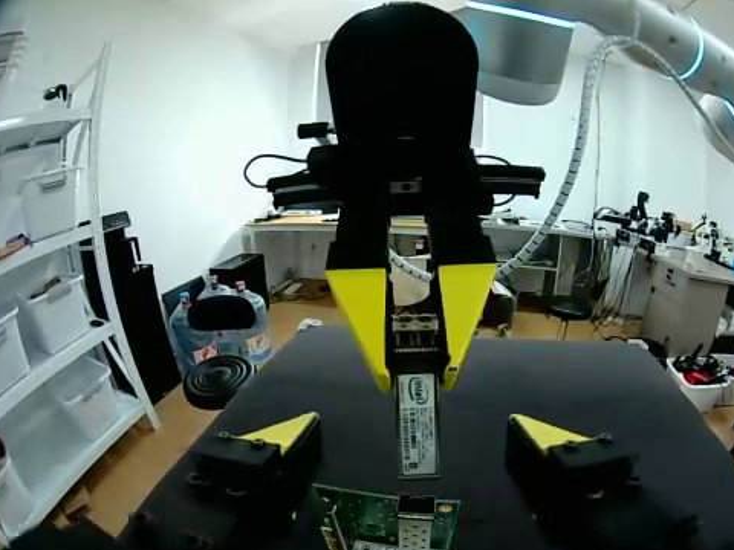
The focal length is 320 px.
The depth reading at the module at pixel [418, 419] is 0.3 ft.
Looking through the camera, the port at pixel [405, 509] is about 0.3 ft away.
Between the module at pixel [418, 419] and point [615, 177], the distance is 10.3 ft.
